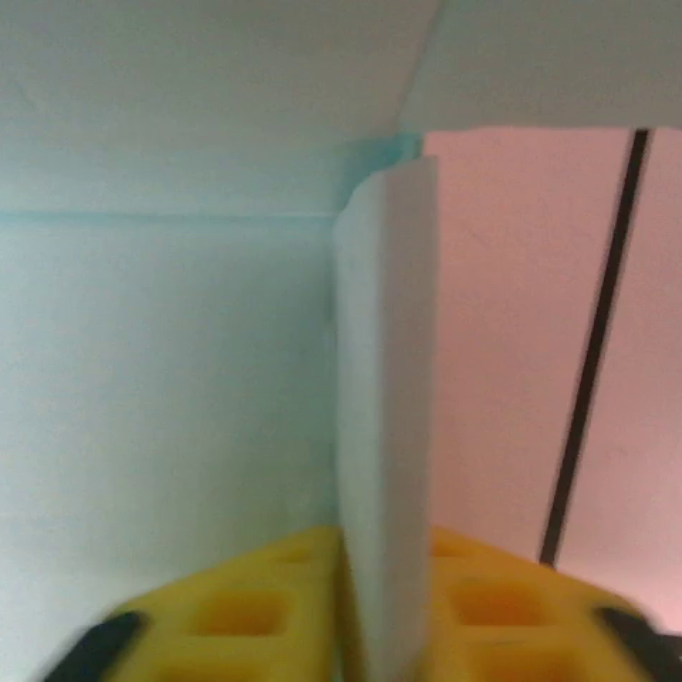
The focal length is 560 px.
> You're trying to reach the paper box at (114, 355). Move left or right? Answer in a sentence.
The side of the gripper that the paper box at (114, 355) is on is the left.
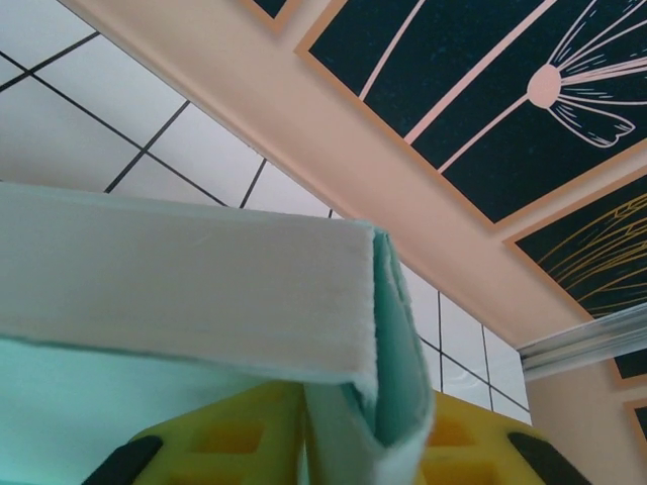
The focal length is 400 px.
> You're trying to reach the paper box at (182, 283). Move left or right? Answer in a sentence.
The side of the gripper that the paper box at (182, 283) is on is the left.
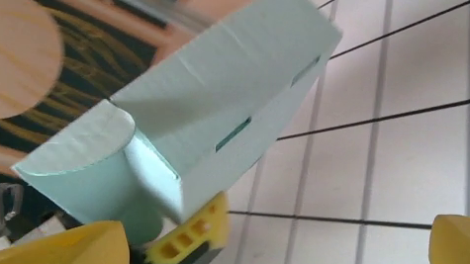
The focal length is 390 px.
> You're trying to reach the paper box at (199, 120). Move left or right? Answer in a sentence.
The side of the gripper that the paper box at (199, 120) is on is the left.
